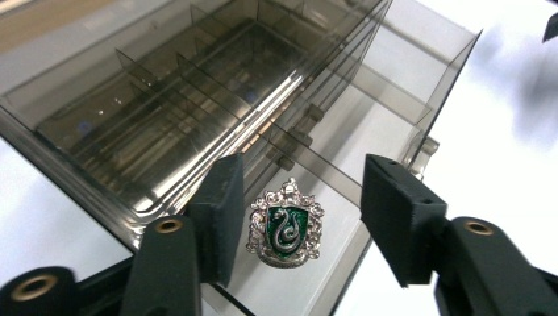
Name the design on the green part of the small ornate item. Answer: A coiled silver snake
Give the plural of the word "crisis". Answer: Crises
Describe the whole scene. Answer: Black gripper fingers reach in from the bottom of the view, with a small ornate silver and green crest between them. Behind it is a clear, smoky-tinted plastic organizer with dividers, resting on a white surface.
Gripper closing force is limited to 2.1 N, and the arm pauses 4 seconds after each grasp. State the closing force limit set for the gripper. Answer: The gripper's closing force is limited to 2.1 N.
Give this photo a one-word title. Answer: Crest
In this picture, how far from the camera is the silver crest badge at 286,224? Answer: Approximately 121 mm.
